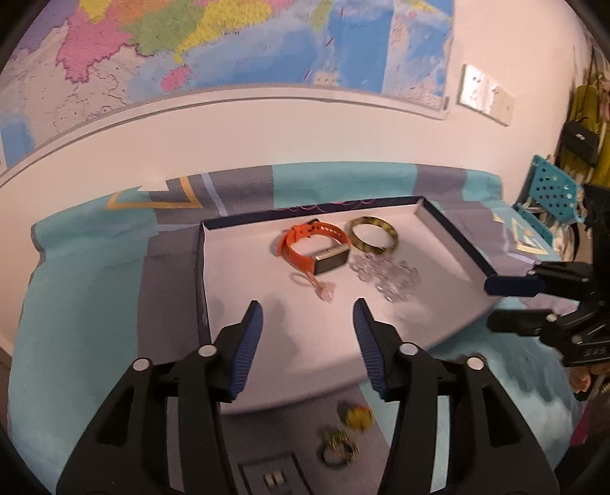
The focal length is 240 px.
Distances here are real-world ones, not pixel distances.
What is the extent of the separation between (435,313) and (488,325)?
0.280 ft

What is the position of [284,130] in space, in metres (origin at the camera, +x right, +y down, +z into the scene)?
(-0.030, -0.152, 0.281)

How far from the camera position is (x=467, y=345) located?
0.174m

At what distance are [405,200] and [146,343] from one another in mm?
345

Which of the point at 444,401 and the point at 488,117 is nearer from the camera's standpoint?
the point at 444,401

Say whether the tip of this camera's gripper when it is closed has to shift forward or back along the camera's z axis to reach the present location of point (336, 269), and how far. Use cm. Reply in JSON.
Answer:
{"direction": "forward", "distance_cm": 10.2}

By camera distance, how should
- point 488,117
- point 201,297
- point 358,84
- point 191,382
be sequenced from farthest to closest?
point 488,117 > point 358,84 > point 201,297 > point 191,382

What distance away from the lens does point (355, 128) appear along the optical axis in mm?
308

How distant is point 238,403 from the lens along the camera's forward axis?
0.132m

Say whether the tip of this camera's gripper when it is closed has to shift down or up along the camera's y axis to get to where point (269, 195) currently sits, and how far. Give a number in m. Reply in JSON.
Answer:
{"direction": "up", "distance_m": 0.104}

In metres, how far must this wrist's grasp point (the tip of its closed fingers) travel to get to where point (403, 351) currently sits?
0.067

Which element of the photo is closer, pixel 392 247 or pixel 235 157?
pixel 392 247

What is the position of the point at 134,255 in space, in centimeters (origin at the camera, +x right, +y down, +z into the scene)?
(-20.3, 1.1, 22.1)

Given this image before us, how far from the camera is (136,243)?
0.777ft

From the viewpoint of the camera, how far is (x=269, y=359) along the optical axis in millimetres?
160

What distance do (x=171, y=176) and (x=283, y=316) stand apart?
0.234 meters

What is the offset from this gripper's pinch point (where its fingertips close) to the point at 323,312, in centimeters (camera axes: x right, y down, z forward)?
(1.4, 2.2, 6.5)

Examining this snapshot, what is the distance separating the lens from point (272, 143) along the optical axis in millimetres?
288

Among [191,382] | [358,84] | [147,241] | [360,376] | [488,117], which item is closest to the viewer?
[191,382]

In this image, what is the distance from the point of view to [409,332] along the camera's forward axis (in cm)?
18.5

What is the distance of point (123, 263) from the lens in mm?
211

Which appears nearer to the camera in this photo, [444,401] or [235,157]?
[444,401]

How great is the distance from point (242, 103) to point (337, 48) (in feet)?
0.470

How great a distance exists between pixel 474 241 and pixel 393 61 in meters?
0.295

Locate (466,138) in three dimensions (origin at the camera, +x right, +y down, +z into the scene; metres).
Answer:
(0.339, -0.229, 0.374)

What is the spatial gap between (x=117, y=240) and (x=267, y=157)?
0.239 m

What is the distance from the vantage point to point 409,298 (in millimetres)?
213
